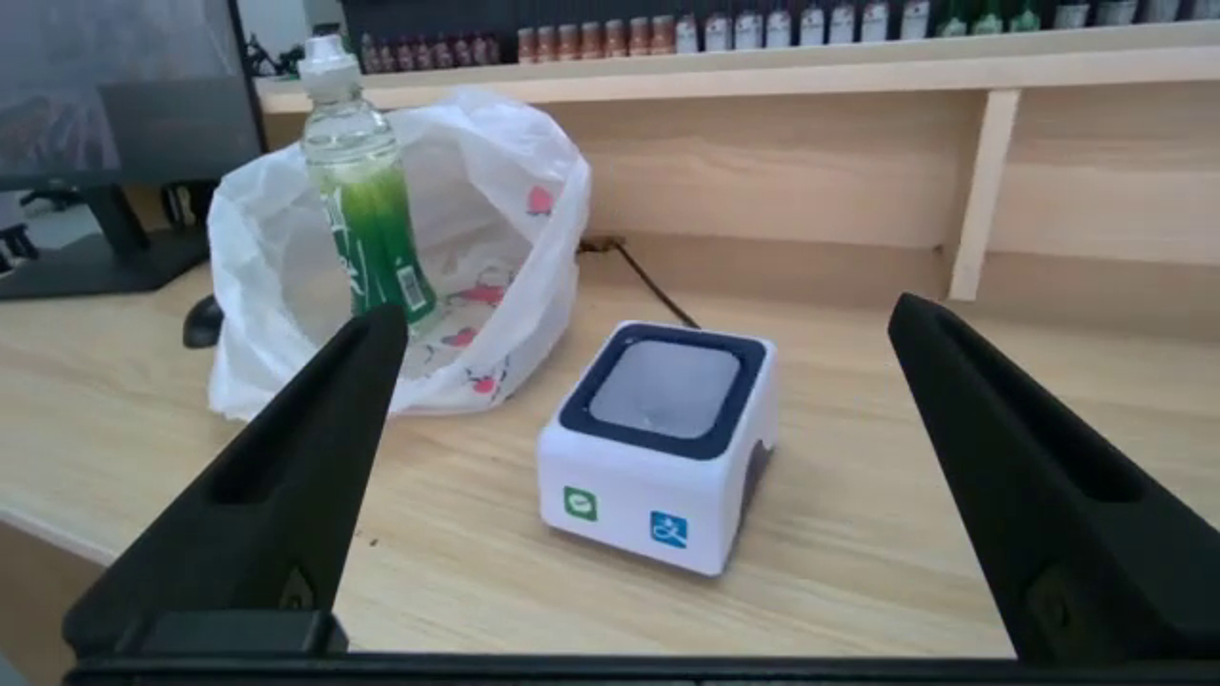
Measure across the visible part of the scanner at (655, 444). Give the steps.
Actual size ~ 12.5 cm
Edges: (622, 550), (692, 328)
Size in pixels = sqrt((692 - 622)**2 + (550 - 328)**2) = 233 px
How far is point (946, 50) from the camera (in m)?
0.451
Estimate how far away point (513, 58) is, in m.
2.091
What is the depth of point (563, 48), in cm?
200.6
